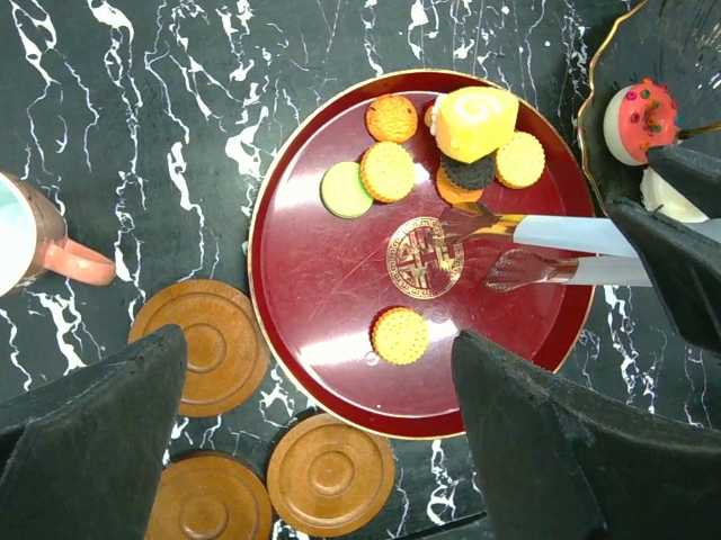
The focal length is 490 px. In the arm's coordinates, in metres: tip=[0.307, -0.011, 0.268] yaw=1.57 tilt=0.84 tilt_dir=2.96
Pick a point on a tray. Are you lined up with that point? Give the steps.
Tray: at (325, 286)
Where the gripper would land if lowered straight down: (259, 279)
Offset right in the image ≈ 0.054 m
Offset up in the image ≈ -0.007 m
Image right, in the arm's axes = (cos(yaw), sin(yaw)) = (cos(1.57), sin(1.57)) = (0.001, 1.000)
Image up, in the arm's axes = (-sin(yaw), cos(yaw)) = (-1.000, 0.001)
Move = offset right × image right + offset up × image up = 0.054 × (0.001, 1.000) + (-0.007) × (-1.000, 0.001) = (0.007, 0.054) m
Target = tip + move = (0.307, -0.011) + (0.007, 0.054) = (0.314, 0.043) m
Distance to move = √(0.007² + 0.054²) = 0.054 m
Lined up (within 0.02 m)? 0.054 ≥ 0.02, so no
